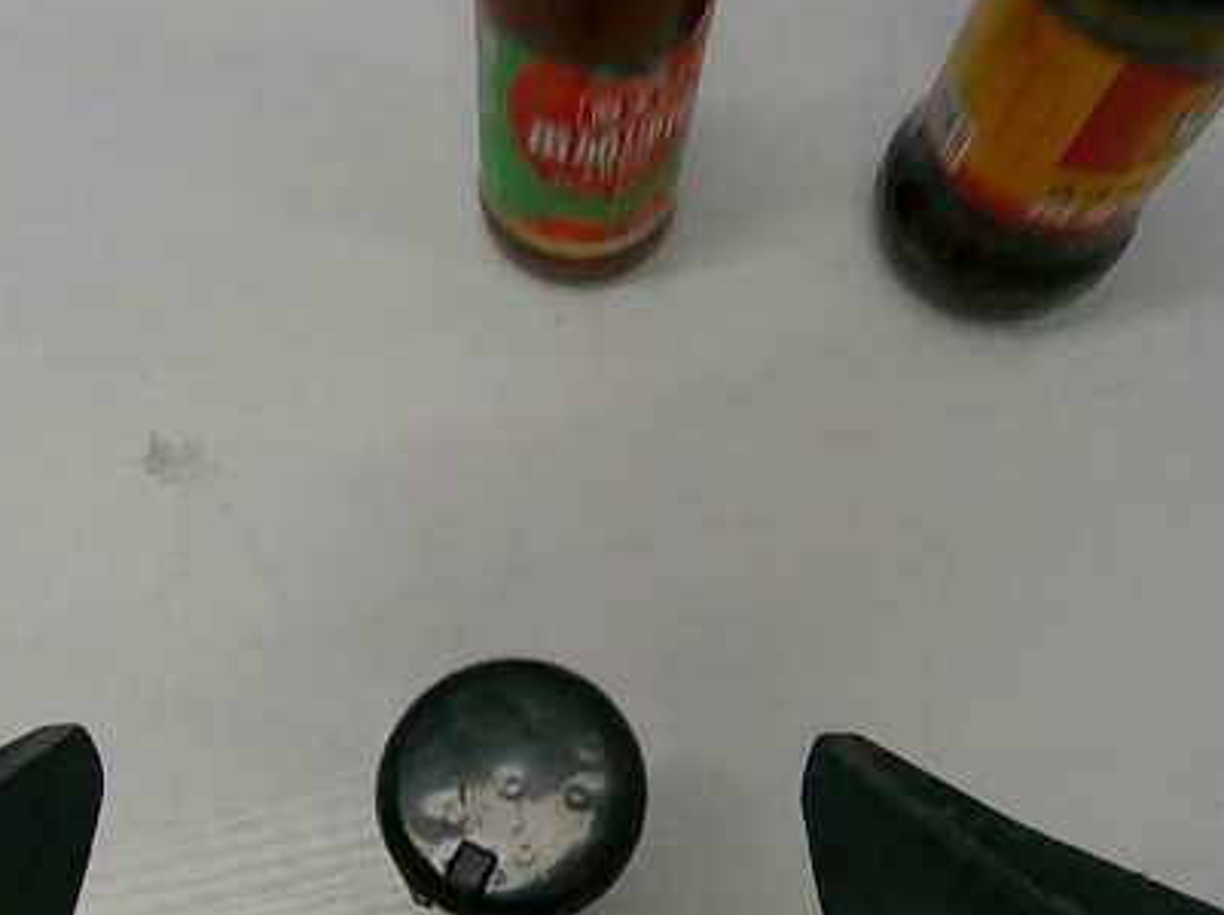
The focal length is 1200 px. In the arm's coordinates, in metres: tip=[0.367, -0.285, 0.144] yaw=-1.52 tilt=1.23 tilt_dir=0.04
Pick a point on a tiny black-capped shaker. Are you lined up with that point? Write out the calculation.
Tiny black-capped shaker: at (511, 794)
Going straight down, the gripper lands at: (450, 800)
Gap right in the picture ~ 0.008 m
Gap up in the picture ~ 0.001 m
Picture right, in the arm's axes = (cos(yaw), sin(yaw)) = (cos(-1.52), sin(-1.52)) = (0.051, -0.999)
Picture up, in the arm's axes = (-sin(yaw), cos(yaw)) = (0.999, 0.051)
Move = gap right * picture right + gap up * picture up = 0.008 * (0.051, -0.999) + 0.001 * (0.999, 0.051) = (0.001, -0.008) m
Target = tip + move = (0.367, -0.285) + (0.001, -0.008) = (0.368, -0.293) m
Length of the move = sqrt(0.001**2 + (-0.008)**2) = 0.008 m
Lined up (within 0.02 m)? 0.008 < 0.02, so yes
